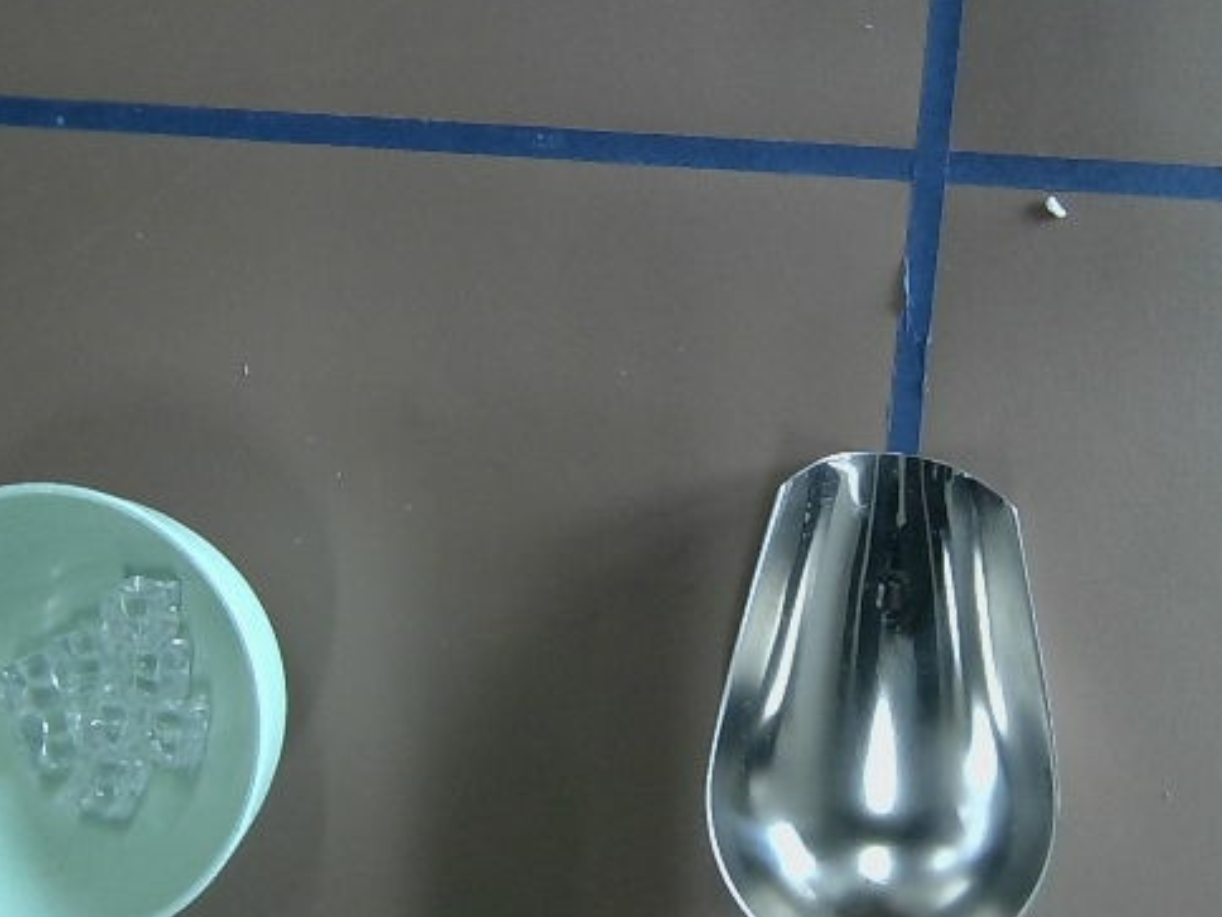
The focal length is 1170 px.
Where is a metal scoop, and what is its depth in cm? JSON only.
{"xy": [884, 756], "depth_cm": 33.6}
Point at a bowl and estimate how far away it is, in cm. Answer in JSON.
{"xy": [3, 567], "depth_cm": 36.9}
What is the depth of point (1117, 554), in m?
0.355
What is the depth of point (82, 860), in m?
0.375
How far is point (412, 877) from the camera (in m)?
0.381
